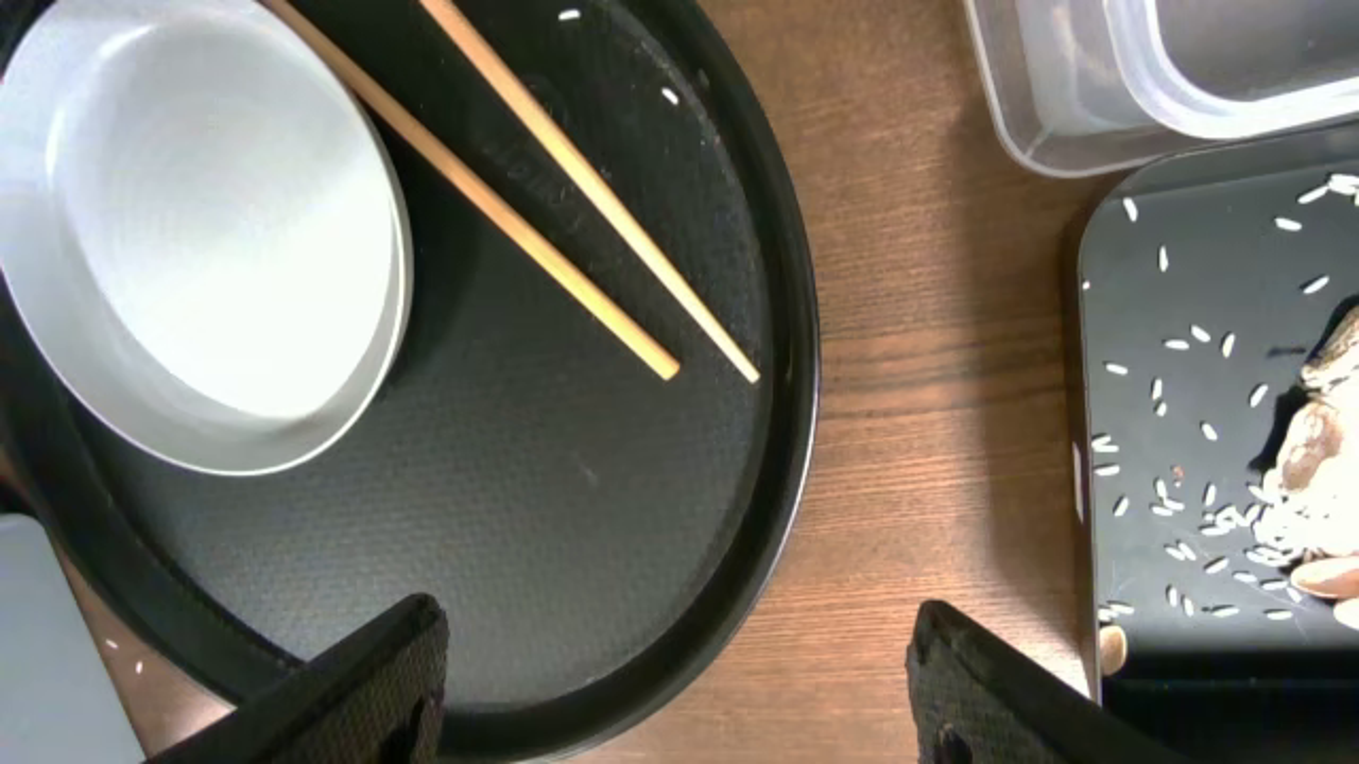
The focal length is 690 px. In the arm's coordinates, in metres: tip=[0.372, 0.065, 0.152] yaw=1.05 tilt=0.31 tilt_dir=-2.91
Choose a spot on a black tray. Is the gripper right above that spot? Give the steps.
Black tray: at (563, 491)
Where the gripper would land: (770, 398)
Error right in the picture ~ -0.080 m
Error up in the picture ~ -0.044 m
Picture right, in the arm's axes = (cos(yaw), sin(yaw)) = (cos(1.05), sin(1.05)) = (0.498, 0.867)
Picture up, in the arm's axes = (-sin(yaw), cos(yaw)) = (-0.867, 0.498)
Move = error right * picture right + error up * picture up = -0.080 * (0.498, 0.867) + (-0.044) * (-0.867, 0.498) = (-0.002, -0.091) m
Goal = tip + move = (0.372, 0.065) + (-0.002, -0.091) = (0.370, -0.026) m
Length of the move = sqrt((-0.002)**2 + (-0.091)**2) = 0.091 m
Lined up (within 0.02 m)? 0.091 >= 0.02, so no
